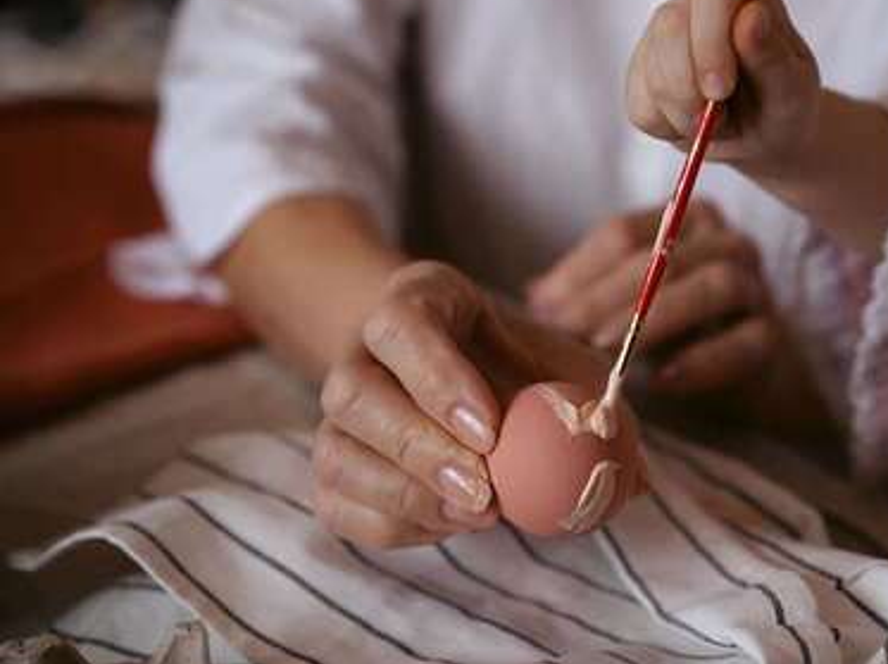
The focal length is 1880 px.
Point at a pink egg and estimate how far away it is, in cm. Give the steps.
Position in the image: (563, 462)
Edges: (510, 405), (610, 515)
Size in the image = √((610 - 510)² + (515 - 405)²) = 149 px
Real size ≈ 4.4 cm
Distance = focal length × real size / size in the image = 1880 × 4.4 / 149 = 55.5 cm
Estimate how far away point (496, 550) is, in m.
0.617
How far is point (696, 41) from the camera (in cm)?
54.0
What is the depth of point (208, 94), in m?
0.825
